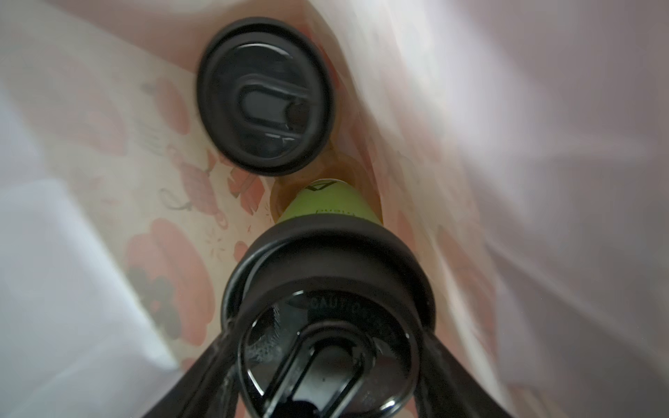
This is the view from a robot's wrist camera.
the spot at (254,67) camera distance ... 104 mm
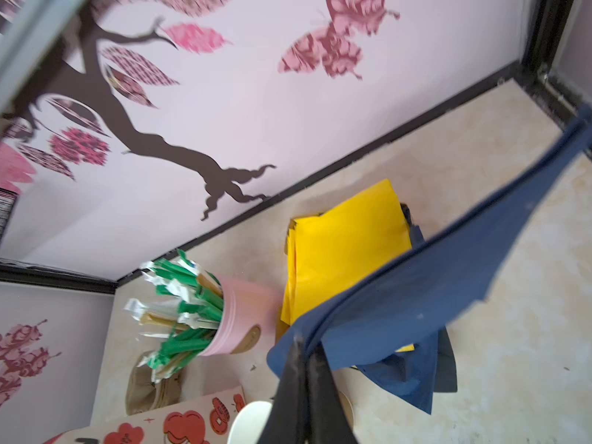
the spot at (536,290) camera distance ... 293 mm
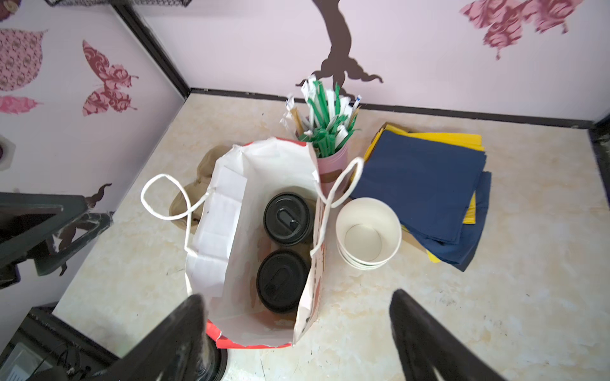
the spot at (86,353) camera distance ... 460 mm
